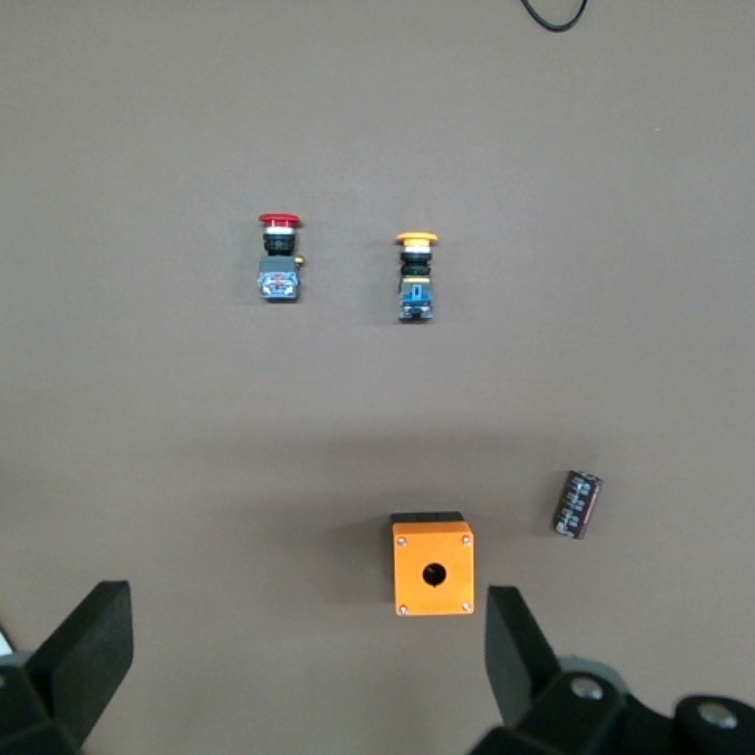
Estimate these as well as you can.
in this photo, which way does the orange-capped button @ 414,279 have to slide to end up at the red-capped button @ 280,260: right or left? left
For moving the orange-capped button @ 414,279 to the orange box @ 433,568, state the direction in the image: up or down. down
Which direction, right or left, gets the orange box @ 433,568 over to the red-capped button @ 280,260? left
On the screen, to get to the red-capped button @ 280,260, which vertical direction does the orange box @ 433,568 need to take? up
